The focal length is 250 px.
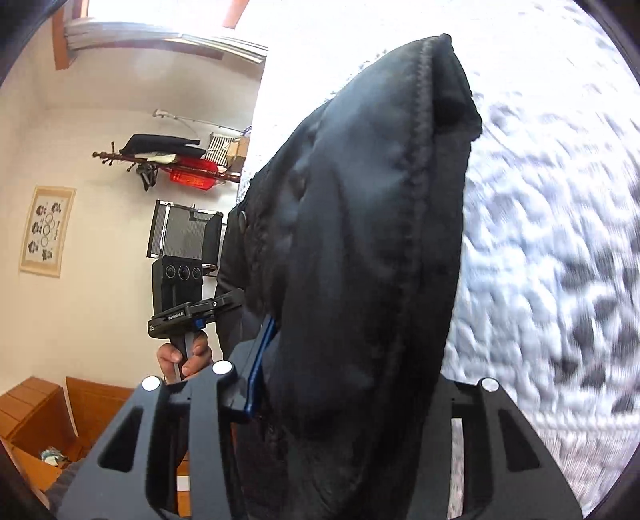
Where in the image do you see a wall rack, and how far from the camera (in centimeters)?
(137,159), 157.1 centimeters

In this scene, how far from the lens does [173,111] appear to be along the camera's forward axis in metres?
1.920

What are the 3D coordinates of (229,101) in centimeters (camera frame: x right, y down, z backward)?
(-96.6, -167.0, -203.7)

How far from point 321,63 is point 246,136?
214.6cm

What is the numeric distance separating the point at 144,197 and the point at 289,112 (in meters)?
2.003

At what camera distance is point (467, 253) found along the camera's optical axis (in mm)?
167

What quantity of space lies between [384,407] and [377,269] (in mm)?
42

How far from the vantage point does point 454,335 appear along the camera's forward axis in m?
0.169

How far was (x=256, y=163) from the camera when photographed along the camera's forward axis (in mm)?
789

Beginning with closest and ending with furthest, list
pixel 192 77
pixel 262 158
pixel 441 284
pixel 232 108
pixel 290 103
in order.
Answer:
pixel 441 284 → pixel 290 103 → pixel 262 158 → pixel 192 77 → pixel 232 108

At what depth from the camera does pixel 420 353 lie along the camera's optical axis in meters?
0.061

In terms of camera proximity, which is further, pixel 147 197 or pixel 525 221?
pixel 147 197

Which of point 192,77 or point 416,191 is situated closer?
point 416,191

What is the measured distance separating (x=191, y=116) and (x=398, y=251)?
116.12 inches

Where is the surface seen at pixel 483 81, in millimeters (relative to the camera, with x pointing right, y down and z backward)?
(155, -172, -146)

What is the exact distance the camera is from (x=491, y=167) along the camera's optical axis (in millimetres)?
150

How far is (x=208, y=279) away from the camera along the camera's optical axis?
6.549 ft

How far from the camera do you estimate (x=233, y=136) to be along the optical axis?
2.417 meters
